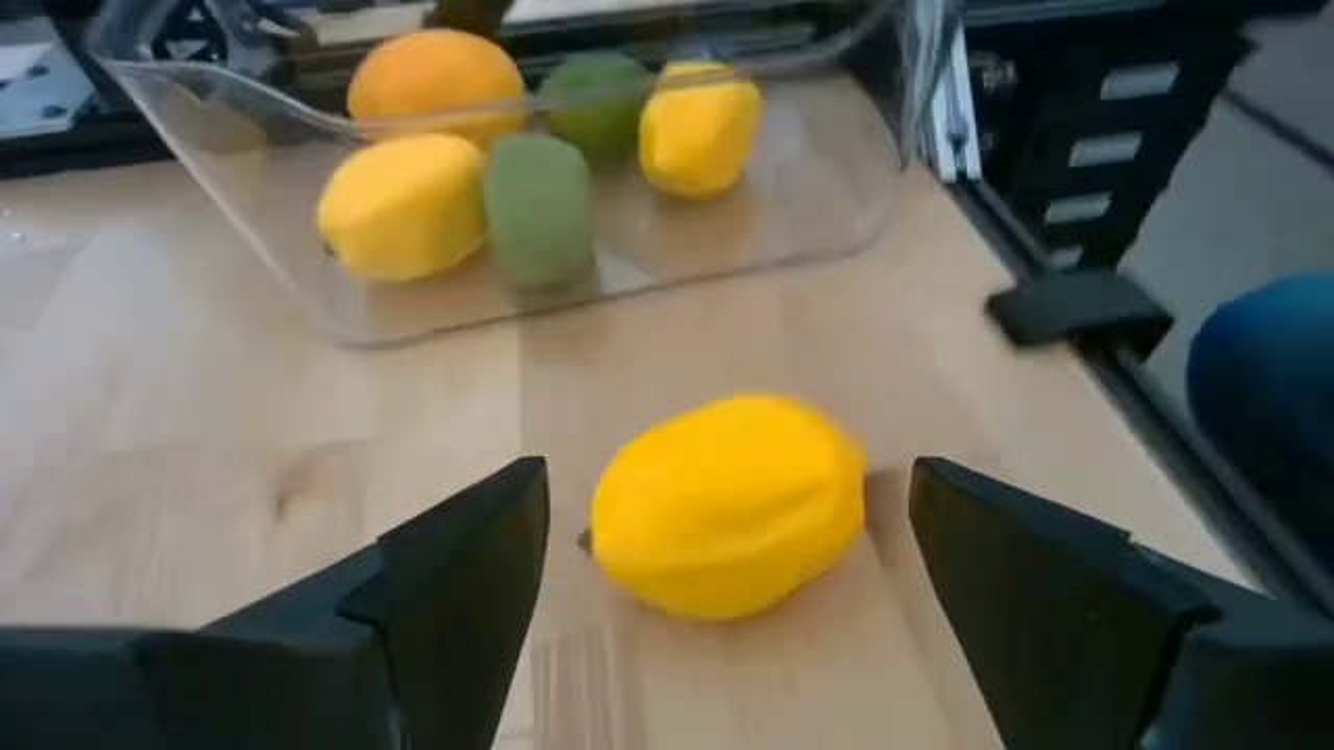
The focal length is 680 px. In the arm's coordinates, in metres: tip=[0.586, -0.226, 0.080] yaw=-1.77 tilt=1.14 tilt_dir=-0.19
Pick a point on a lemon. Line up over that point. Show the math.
Lemon: at (730, 507)
Spot straight below the gripper: (726, 688)
Offset right in the picture: about 0.001 m
Offset up in the picture: about 0.024 m
Picture right, in the arm's axes = (cos(yaw), sin(yaw)) = (cos(-1.77), sin(-1.77)) = (-0.198, -0.980)
Picture up, in the arm's axes = (-sin(yaw), cos(yaw)) = (0.980, -0.198)
Move = offset right * picture right + offset up * picture up = 0.001 * (-0.198, -0.980) + 0.024 * (0.980, -0.198) = (0.023, -0.006) m
New position = tip + move = (0.586, -0.226) + (0.023, -0.006) = (0.609, -0.232) m
Length of the move = sqrt(0.023^2 + (-0.006)^2) = 0.024 m
Already lined up (within 0.02 m)? 0.024 >= 0.02, so no
